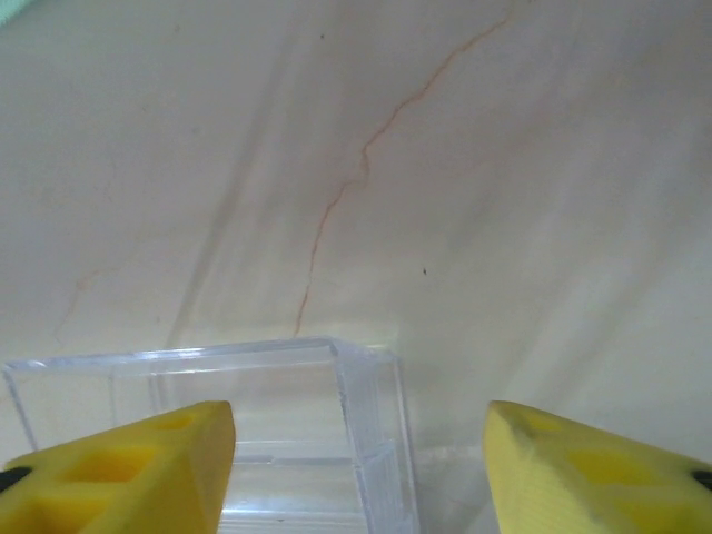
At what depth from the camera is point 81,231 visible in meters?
0.191

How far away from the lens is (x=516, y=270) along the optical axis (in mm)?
149

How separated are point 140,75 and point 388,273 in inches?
5.11

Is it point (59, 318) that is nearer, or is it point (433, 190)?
point (433, 190)

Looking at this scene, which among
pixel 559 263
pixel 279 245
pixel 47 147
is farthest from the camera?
pixel 47 147

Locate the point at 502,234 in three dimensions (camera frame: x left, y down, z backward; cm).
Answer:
(-5.1, -1.1, -15.0)

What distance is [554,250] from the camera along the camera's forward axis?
146 mm

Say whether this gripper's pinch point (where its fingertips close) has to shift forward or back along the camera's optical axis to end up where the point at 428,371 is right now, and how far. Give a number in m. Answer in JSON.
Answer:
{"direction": "forward", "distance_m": 0.065}

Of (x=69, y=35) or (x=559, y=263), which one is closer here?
(x=559, y=263)

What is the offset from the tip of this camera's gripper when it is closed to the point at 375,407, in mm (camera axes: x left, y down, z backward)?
(-7, 19, -70)

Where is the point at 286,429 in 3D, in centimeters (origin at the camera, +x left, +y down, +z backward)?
(2.7, 6.5, -17.5)

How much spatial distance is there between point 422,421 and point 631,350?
7.5 cm

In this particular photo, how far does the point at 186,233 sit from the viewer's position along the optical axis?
0.178 meters

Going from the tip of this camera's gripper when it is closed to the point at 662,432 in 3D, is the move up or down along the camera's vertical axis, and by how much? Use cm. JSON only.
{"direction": "down", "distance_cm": 2.1}

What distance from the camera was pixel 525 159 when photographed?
0.146m

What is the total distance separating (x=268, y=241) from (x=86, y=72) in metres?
0.109

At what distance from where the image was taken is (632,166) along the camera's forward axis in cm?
13.8

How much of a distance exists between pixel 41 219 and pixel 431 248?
0.570ft

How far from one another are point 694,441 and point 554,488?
0.115m

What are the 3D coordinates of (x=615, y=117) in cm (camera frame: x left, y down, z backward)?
(-8.4, -4.8, -13.8)

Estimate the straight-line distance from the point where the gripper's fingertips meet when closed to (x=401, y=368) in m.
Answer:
0.070

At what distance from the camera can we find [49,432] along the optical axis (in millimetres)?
204

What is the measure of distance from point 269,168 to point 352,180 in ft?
0.108

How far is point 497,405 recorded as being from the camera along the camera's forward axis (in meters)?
0.087

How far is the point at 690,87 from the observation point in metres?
0.133

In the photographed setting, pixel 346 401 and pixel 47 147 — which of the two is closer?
pixel 346 401

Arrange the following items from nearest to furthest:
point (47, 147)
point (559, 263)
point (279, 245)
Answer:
1. point (559, 263)
2. point (279, 245)
3. point (47, 147)
